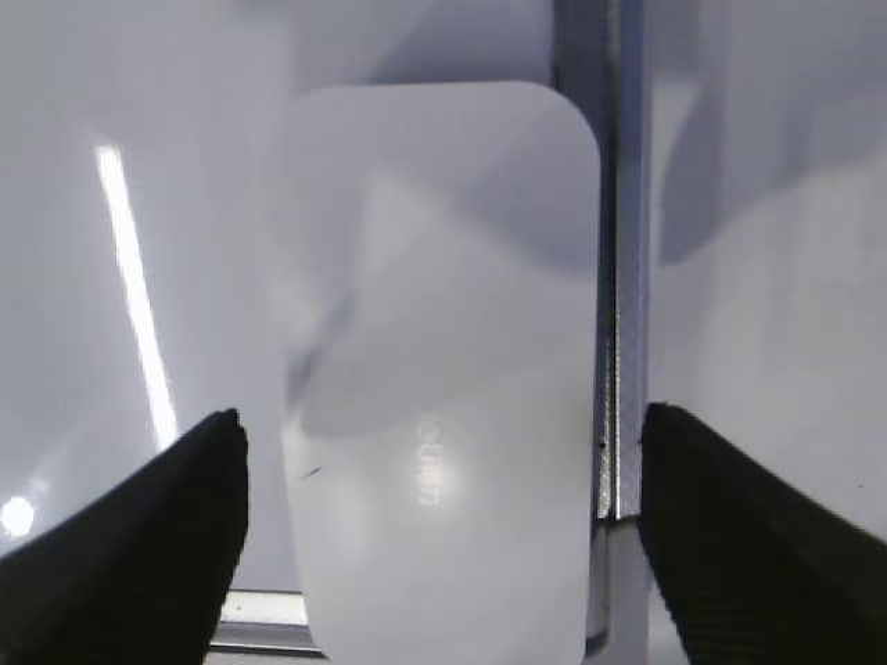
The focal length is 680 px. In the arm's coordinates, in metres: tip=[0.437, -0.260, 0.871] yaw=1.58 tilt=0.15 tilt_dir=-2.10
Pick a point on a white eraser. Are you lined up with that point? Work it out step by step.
White eraser: pixel (444, 376)
Where the gripper would land: (458, 359)
Error right in the picture: about -0.003 m
Error up in the picture: about -0.004 m
Picture right, in the arm's axes = (cos(yaw), sin(yaw)) = (cos(1.58), sin(1.58)) = (-0.009, 1.000)
Picture up, in the arm's axes = (-sin(yaw), cos(yaw)) = (-1.000, -0.009)
Move = error right * picture right + error up * picture up = -0.003 * (-0.009, 1.000) + (-0.004) * (-1.000, -0.009) = (0.004, -0.003) m
Goal = tip + move = (0.437, -0.260) + (0.004, -0.003) = (0.441, -0.263) m
Length of the move = sqrt(0.004^2 + (-0.003)^2) = 0.005 m
Lined up (within 0.02 m)? 0.005 < 0.02, so yes
